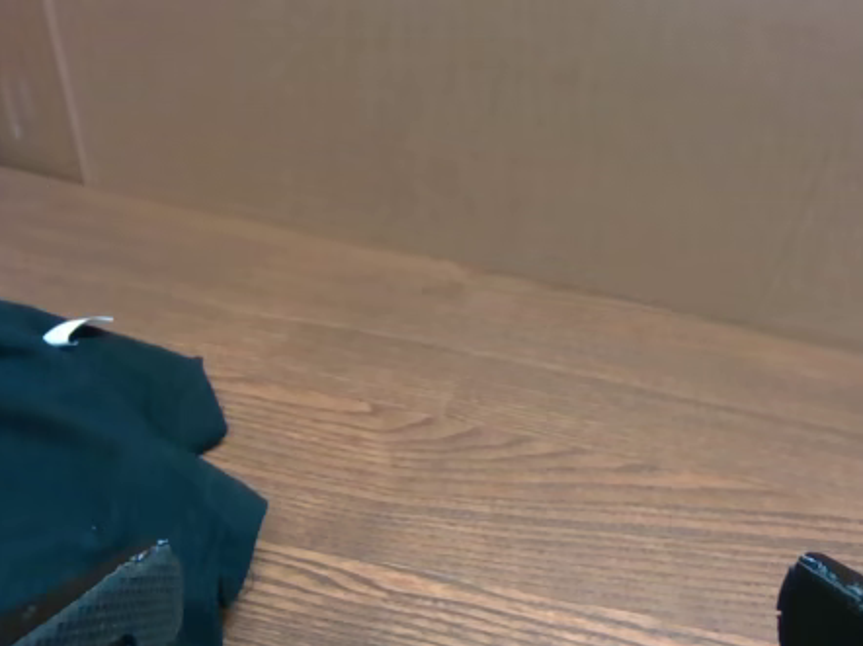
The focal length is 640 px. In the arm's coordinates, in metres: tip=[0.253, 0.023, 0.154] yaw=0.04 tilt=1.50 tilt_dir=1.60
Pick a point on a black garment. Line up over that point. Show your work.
Black garment: pixel (36, 469)
Spot straight below the gripper: below the picture
Error right in the picture ≈ -0.154 m
Error up in the picture ≈ 0.121 m
Picture right, in the arm's axes = (cos(yaw), sin(yaw)) = (cos(0.04), sin(0.04)) = (0.999, 0.040)
Picture up, in the arm's axes = (-sin(yaw), cos(yaw)) = (-0.040, 0.999)
Move = error right × picture right + error up × picture up = -0.154 × (0.999, 0.040) + 0.121 × (-0.040, 0.999) = (-0.159, 0.115) m
New position = tip + move = (0.253, 0.023) + (-0.159, 0.115) = (0.094, 0.138) m
Distance to move = √((-0.159)² + 0.115²) = 0.196 m
Lined up already (within 0.02 m)? 0.196 ≥ 0.02, so no
